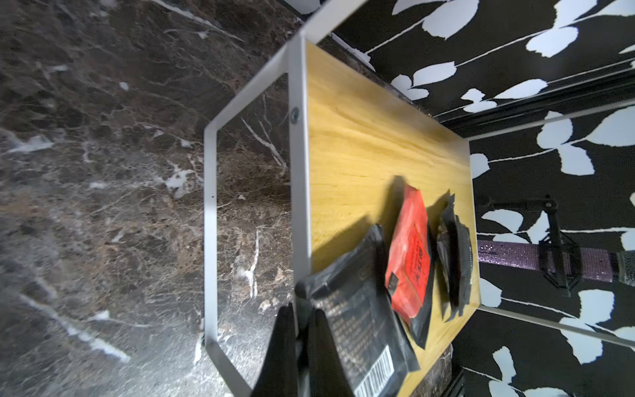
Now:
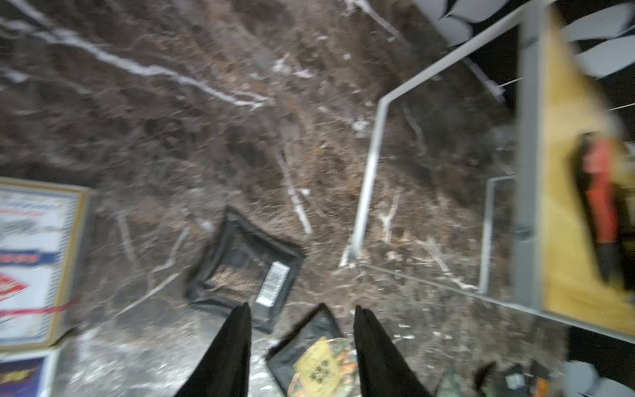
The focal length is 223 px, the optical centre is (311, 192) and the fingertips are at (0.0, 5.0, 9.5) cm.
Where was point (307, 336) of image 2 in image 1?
out of view
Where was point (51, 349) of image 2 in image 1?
out of view
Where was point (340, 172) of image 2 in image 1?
[161, 256]
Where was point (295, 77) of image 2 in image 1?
[16, 157]
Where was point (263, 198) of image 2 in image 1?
[16, 372]
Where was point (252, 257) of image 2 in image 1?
out of view
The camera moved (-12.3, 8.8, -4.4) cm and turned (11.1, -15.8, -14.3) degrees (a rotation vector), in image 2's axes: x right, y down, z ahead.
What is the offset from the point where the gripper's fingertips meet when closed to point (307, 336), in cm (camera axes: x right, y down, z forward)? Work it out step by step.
In image 1: out of view, so can't triangulate
Depth ≈ 22.0 cm
Right of the camera ≈ -0.4 cm
Down from the camera ≈ 13.3 cm
Offset = (right, down, depth) - fingertips = (-0.4, 13.3, 22.0) - (0.0, 5.0, 9.5) = (-0.4, 8.3, 12.5) cm
Would the fingertips close on that exact spot? no
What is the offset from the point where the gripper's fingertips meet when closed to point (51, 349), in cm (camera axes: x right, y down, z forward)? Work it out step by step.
In image 1: out of view, so can't triangulate
Depth ≈ 13.1 cm
Right of the camera ≈ -15.4 cm
Down from the camera ≈ 8.7 cm
Offset = (right, down, depth) - fingertips = (-15.4, 8.7, 13.1) - (0.0, 5.0, 9.5) = (-15.4, 3.7, 3.6) cm
Would the fingertips close on that exact spot? no
